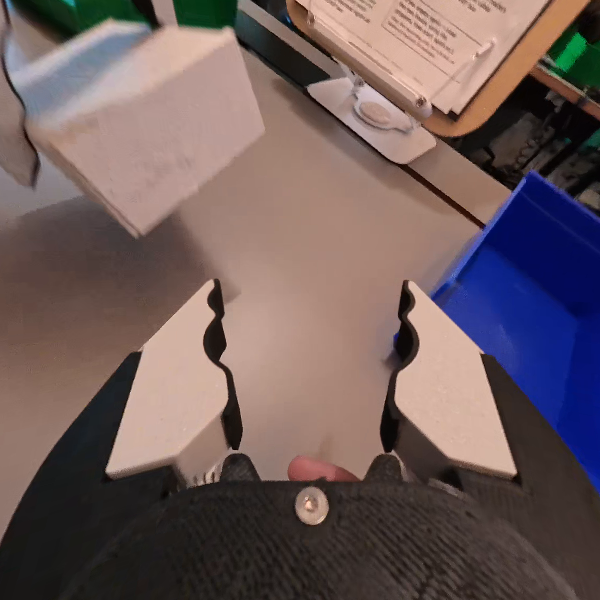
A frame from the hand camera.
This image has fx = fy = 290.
d(the surface at (x=118, y=142), the surface at (x=425, y=323)) (cm): 16.4
estimated 3D distance, the surface at (x=286, y=486) to the surface at (x=486, y=356) (cm): 6.8
line length the surface at (x=65, y=386) to the surface at (x=454, y=198) (cm): 54.6
deeper object, the surface at (x=114, y=332) vs the surface at (x=118, y=142): surface at (x=114, y=332)
viewer distance to the surface at (x=286, y=486) (cm): 5.2
